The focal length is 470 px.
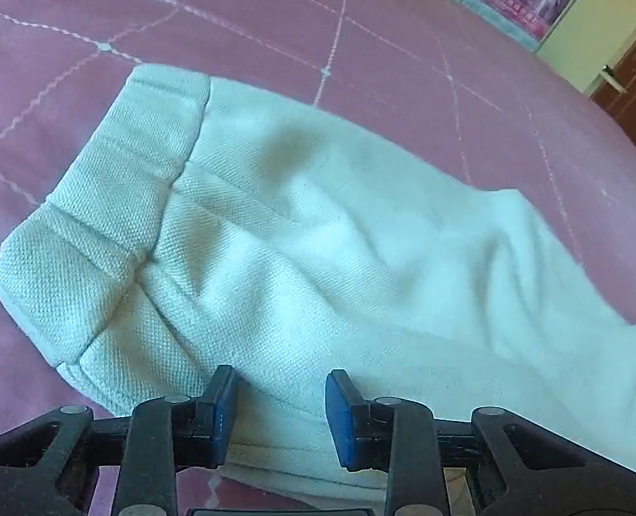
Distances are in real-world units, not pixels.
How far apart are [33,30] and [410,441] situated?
0.330m

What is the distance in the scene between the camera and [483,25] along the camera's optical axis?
103.8 centimetres

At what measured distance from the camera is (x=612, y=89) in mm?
2186

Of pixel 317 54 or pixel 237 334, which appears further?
pixel 317 54

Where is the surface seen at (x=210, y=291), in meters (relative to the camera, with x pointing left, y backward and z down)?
(0.036, -0.154, 0.011)

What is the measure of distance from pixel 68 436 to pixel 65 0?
1.181ft

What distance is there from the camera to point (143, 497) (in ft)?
0.210

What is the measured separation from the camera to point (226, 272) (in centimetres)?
16.0

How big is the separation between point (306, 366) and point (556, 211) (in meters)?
0.414

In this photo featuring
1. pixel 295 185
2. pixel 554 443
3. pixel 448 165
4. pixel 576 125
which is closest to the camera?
pixel 554 443

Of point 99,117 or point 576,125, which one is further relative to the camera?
point 576,125

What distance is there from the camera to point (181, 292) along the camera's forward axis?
0.492 feet

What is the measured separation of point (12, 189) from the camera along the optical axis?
172mm

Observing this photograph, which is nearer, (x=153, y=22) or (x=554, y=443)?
(x=554, y=443)

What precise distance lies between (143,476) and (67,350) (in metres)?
0.078

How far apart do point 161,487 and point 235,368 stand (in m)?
0.079

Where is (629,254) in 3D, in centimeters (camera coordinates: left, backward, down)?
(-40.6, -52.2, -0.7)

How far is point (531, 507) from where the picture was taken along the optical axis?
61 millimetres

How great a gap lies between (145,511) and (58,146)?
0.195 meters

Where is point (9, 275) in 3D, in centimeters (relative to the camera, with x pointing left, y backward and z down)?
(10.1, -13.2, 0.5)

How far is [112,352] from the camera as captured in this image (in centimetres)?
13.0

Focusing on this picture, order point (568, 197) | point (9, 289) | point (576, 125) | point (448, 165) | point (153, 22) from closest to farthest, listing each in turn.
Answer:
point (9, 289), point (153, 22), point (448, 165), point (568, 197), point (576, 125)

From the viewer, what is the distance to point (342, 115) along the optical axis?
366 mm
